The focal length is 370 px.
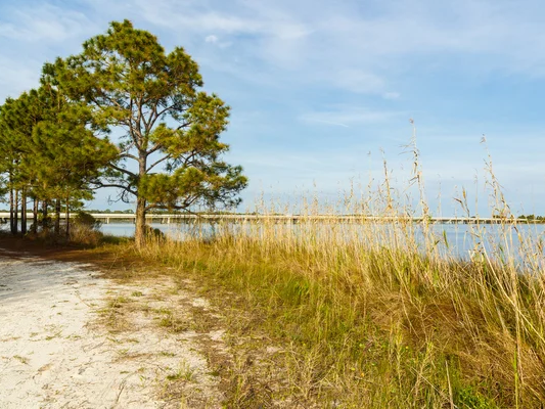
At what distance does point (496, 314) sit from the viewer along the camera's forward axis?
3.11 metres

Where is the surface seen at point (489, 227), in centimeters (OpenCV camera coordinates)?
(207, 22, 351)

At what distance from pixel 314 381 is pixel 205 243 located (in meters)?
8.31

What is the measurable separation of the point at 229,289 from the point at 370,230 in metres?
2.24

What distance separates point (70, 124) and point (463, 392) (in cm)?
1040

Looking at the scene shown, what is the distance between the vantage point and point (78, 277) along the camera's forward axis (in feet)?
21.0

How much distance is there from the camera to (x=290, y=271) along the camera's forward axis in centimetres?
603

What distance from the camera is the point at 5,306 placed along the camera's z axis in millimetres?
4472

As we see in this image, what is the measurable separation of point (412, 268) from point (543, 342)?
6.21 feet

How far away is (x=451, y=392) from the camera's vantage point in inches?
85.5

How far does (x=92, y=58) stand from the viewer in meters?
10.4

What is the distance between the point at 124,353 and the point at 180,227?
7.33 m

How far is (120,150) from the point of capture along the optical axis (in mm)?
10345

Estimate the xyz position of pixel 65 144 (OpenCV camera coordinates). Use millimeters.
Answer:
(-5171, -1496, 9401)

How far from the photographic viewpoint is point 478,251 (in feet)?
10.6

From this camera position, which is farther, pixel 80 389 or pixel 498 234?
pixel 498 234

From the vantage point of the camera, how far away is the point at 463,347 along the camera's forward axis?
9.55ft

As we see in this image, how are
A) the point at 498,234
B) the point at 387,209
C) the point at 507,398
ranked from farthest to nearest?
the point at 387,209 > the point at 498,234 > the point at 507,398

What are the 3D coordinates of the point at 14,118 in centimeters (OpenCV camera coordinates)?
(-1084, -363, 1584)

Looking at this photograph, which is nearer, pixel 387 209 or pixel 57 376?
pixel 57 376

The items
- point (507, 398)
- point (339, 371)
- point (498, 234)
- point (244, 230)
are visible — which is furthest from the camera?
point (244, 230)

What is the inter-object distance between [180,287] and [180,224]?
4.96 meters

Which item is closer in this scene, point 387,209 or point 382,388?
point 382,388
